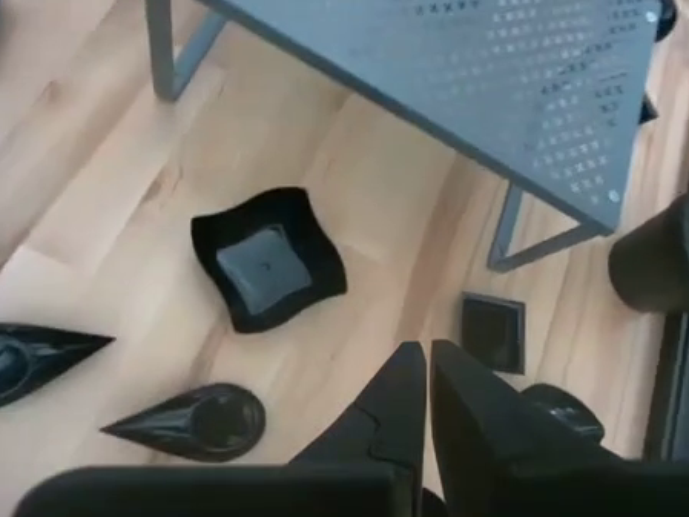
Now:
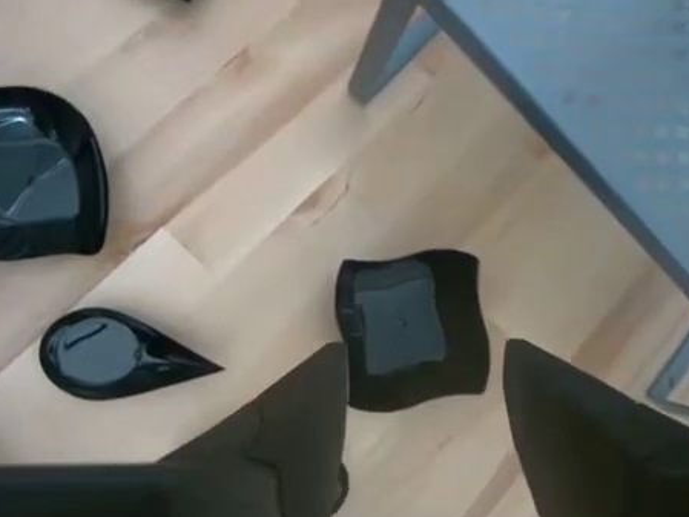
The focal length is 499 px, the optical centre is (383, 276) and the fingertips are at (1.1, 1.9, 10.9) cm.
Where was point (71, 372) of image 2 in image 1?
out of view
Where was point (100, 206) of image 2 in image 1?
out of view
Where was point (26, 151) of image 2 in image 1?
out of view
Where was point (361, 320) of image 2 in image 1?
[230, 273]
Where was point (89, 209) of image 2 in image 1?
out of view
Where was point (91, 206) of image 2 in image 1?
out of view
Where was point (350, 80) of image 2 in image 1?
[153, 87]
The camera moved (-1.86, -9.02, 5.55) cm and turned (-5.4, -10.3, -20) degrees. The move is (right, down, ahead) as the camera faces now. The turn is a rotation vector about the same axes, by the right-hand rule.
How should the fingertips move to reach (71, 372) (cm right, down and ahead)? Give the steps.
In image 1: out of view, so can't triangulate
Depth ~ 26.5 cm
Right of the camera ~ -16.8 cm
Down from the camera ~ 5.1 cm
Offset = (right, down, depth) - fingertips = (-16.8, 5.1, 26.5) - (1.1, 1.9, 10.9) = (-17.9, 3.2, 15.6) cm
Between the fingers? no
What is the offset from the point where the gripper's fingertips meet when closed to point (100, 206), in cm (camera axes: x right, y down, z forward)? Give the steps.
In image 1: out of view, so can't triangulate
Depth ~ 26.2 cm
Right of the camera = (x - centre x) * depth / focal length = (100 - 383) * 26.2 / 499 = -14.9 cm
Down from the camera = (y - centre y) * depth / focal length = (206 - 276) * 26.2 / 499 = -3.7 cm
Offset = (right, down, depth) - fingertips = (-14.9, -3.7, 26.2) - (1.1, 1.9, 10.9) = (-16.0, -5.6, 15.3) cm
Between the fingers? no
